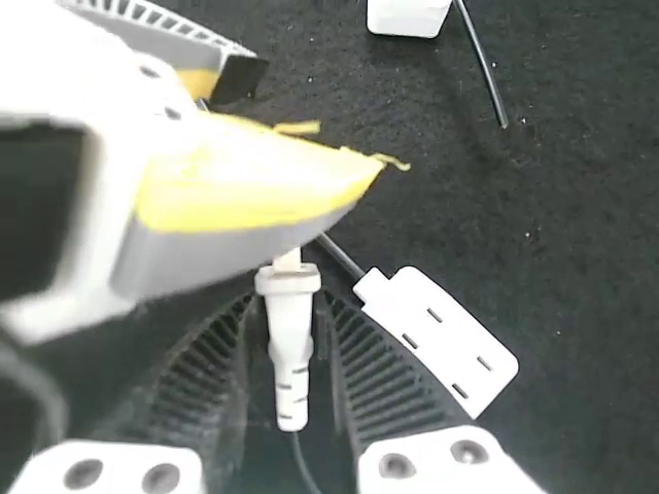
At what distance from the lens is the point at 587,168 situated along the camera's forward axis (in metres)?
0.183

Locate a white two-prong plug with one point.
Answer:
(286, 355)

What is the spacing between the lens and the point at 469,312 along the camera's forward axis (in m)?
0.171

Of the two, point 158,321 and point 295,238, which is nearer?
point 295,238

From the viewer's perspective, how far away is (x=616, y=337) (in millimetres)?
171

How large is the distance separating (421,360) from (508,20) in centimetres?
16.2

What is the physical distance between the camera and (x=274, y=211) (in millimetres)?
78

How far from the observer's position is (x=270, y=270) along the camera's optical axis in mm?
120

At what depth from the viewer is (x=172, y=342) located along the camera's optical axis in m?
0.167

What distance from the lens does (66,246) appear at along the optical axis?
6.0 centimetres

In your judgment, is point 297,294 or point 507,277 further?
point 507,277

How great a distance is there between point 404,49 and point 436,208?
0.219 feet

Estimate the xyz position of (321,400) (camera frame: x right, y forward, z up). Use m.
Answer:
(-0.001, 0.163, -0.056)

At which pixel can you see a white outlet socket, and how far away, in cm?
[442, 336], 15.1 cm

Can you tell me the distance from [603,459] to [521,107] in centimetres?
13.3

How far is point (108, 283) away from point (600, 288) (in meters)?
0.171

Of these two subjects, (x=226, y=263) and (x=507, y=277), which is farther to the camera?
(x=507, y=277)

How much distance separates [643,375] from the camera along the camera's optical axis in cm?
16.9

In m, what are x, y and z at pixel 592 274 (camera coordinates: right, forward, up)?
(0.100, 0.175, -0.013)
